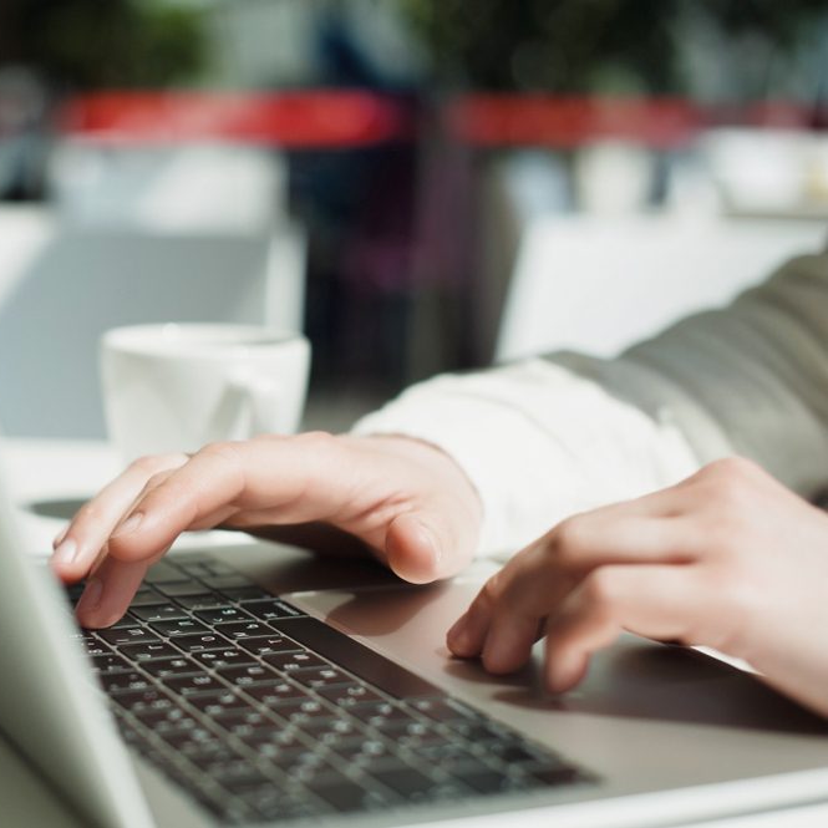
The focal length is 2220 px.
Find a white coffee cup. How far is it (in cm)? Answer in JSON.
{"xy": [201, 385], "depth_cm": 102.6}
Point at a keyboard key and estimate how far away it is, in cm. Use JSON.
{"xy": [355, 658], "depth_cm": 78.7}
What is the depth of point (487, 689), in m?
0.77
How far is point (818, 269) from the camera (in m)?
1.13
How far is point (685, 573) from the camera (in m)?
0.76
